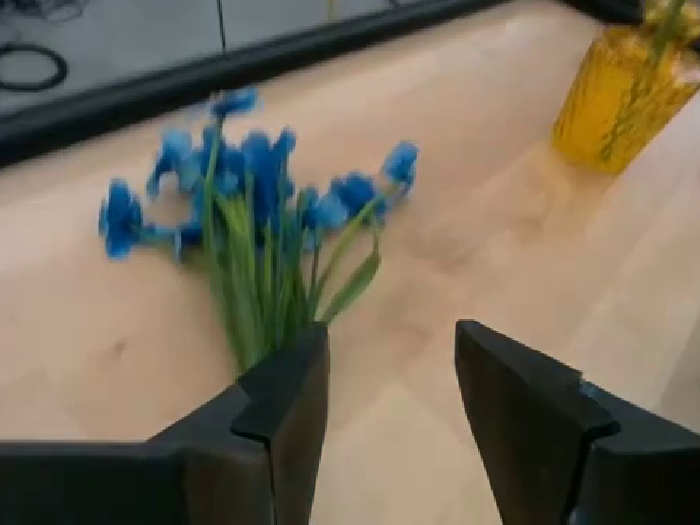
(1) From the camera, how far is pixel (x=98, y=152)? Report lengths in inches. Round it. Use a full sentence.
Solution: Pixel (x=98, y=152) sits 10in from the camera.
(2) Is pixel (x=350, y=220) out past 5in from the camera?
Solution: yep
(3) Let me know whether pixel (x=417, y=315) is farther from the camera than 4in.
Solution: yep
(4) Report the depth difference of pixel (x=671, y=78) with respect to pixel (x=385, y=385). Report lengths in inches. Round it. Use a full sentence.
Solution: Relative to the camera, pixel (x=671, y=78) is deeper than pixel (x=385, y=385) by 4in.
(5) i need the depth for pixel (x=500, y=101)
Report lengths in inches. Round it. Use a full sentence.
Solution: The image puts pixel (x=500, y=101) at a depth of 15in.
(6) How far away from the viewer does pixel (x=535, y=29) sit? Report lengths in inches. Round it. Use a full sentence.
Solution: Pixel (x=535, y=29) lies at roughly 20in from the camera.
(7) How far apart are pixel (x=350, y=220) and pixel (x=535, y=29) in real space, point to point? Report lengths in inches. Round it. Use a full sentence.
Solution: Taking depth into account, pixel (x=350, y=220) and pixel (x=535, y=29) are 15in apart.
